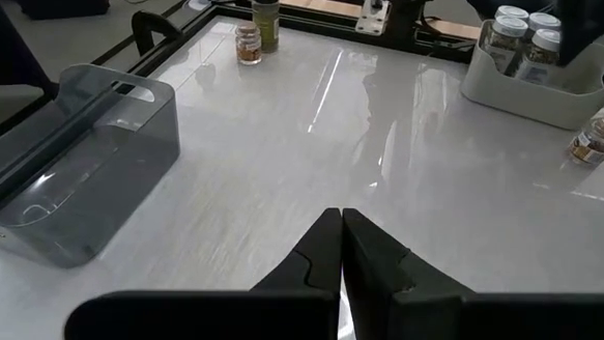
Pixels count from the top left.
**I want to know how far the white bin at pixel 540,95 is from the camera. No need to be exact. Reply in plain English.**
Depth: 46 cm.

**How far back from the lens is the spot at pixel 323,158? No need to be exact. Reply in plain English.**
Roughly 42 cm from the viewpoint.

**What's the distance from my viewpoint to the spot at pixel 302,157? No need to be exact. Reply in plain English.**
42 cm or so.

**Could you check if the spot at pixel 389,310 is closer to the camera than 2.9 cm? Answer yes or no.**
No.

